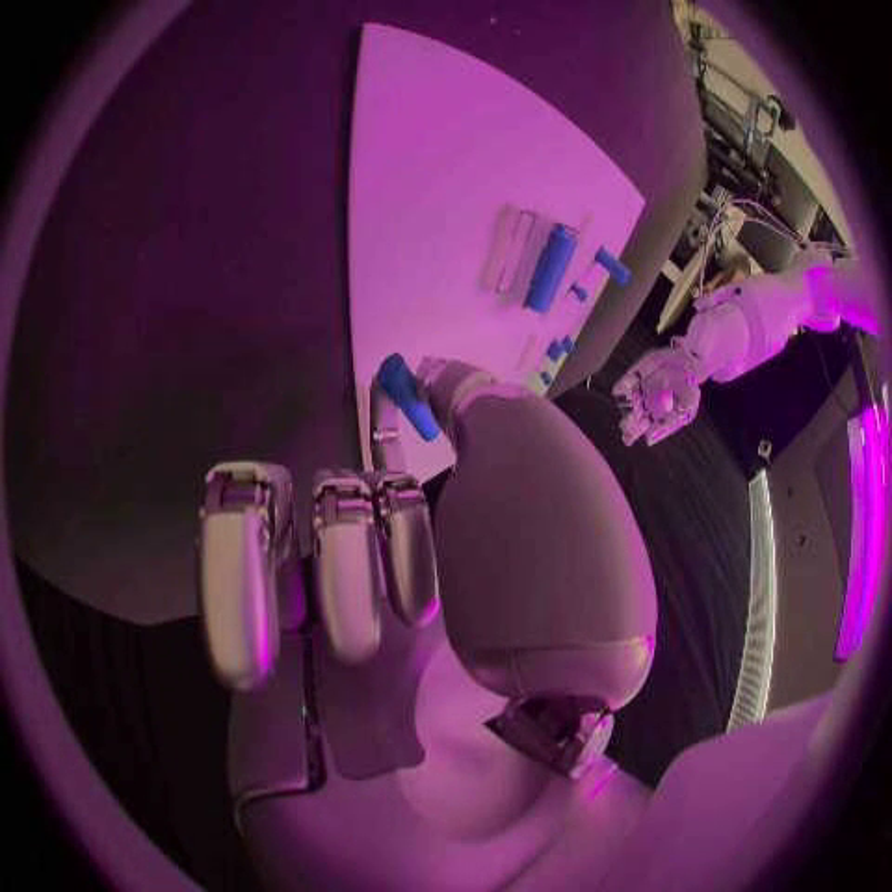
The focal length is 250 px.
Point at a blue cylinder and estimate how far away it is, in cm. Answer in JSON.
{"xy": [558, 249], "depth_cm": 16.1}
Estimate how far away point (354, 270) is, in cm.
12.2
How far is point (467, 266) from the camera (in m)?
0.164
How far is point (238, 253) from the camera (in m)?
0.082
